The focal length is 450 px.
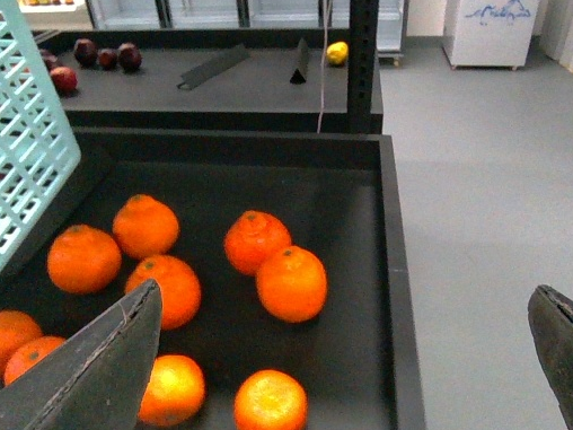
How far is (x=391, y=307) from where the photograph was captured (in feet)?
1.796

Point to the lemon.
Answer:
(336, 54)

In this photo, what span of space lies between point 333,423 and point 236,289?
24.0 cm

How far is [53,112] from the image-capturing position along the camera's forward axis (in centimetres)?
43.7

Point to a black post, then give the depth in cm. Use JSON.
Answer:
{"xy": [367, 24], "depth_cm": 77.1}

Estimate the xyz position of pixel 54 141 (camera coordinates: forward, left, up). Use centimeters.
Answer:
(46.6, 23.6, 7.5)

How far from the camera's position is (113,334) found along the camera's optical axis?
81mm

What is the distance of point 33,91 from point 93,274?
25.3 cm

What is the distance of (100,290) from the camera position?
64.2 cm

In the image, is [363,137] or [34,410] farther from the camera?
[363,137]

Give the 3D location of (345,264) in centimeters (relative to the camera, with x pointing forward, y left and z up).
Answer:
(68.6, -9.1, -7.5)

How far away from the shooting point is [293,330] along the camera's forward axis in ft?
1.937

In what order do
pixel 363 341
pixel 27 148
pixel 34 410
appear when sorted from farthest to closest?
pixel 363 341 > pixel 27 148 > pixel 34 410

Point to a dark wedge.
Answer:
(299, 62)

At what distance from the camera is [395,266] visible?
0.604 metres

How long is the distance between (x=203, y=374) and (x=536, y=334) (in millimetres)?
493

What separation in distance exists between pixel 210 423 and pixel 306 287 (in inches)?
7.29

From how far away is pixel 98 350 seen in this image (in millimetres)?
77

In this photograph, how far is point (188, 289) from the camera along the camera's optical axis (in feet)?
1.905

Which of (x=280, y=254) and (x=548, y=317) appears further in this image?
(x=280, y=254)
